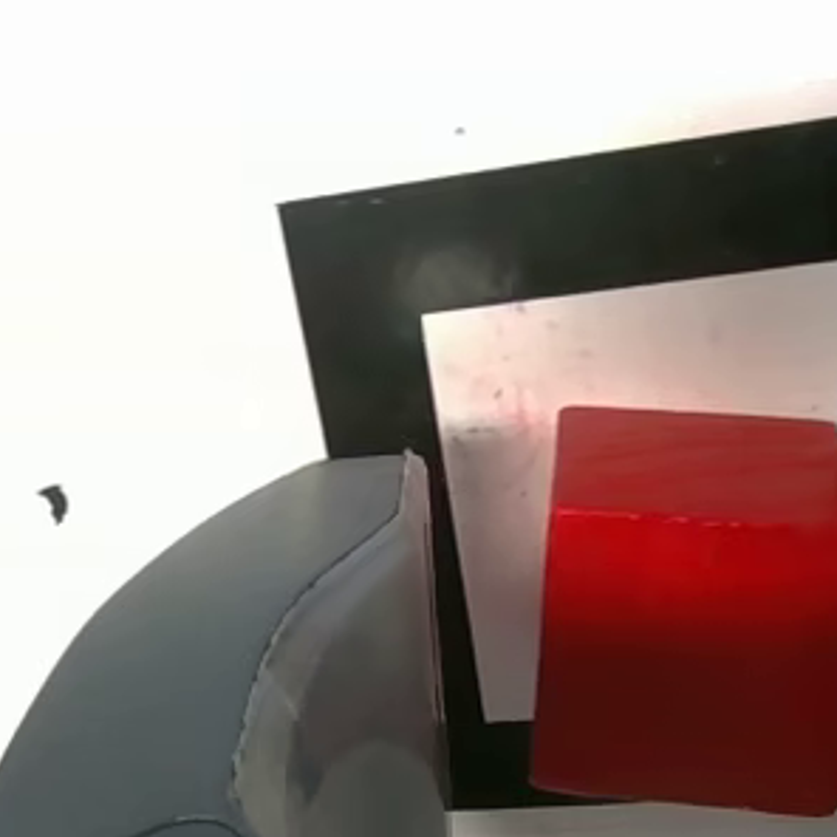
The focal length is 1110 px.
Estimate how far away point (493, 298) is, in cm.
15.9
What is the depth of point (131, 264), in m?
0.165
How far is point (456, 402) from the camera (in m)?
0.166
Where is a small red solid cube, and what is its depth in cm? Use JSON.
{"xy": [719, 547], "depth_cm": 12.6}
